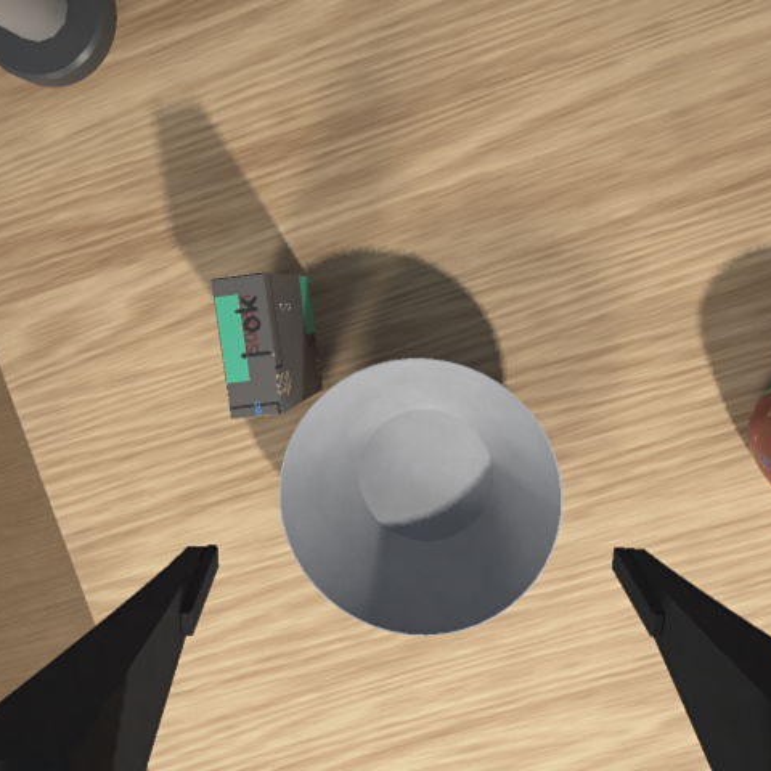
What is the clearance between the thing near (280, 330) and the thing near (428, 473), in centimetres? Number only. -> 0.6
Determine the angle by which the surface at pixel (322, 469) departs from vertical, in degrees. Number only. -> 31
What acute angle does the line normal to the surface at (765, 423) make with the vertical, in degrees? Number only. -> 86
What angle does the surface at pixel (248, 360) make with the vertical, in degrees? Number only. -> 90
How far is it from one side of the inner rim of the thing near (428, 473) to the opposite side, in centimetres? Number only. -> 16.4
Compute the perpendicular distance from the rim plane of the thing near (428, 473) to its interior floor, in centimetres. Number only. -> 6.4
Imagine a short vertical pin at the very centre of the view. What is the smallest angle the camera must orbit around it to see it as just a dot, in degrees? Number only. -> 9
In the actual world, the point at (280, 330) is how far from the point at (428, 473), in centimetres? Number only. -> 15.1
